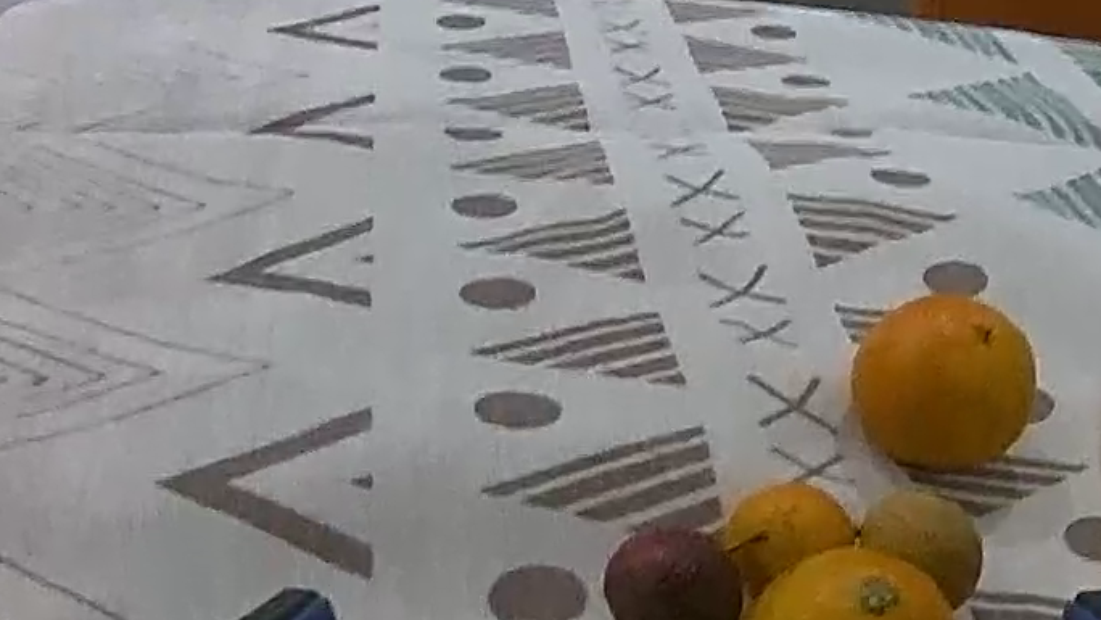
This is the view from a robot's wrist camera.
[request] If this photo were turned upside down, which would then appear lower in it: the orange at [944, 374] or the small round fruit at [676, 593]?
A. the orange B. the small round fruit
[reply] A.
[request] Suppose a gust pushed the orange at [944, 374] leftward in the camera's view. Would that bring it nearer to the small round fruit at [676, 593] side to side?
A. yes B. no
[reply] A.
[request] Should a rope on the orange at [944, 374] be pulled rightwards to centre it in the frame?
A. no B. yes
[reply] A.
